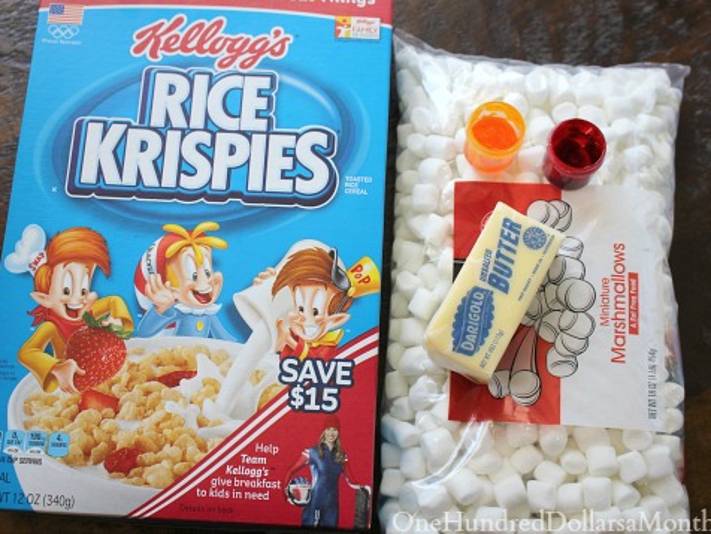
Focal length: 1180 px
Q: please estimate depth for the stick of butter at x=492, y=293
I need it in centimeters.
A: Roughly 54.2 cm
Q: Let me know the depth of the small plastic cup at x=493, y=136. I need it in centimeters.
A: Roughly 57.4 cm
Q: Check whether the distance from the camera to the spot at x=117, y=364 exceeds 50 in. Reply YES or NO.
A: NO
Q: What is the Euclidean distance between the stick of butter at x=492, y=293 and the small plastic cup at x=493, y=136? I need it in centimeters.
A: Roughly 8.2 cm
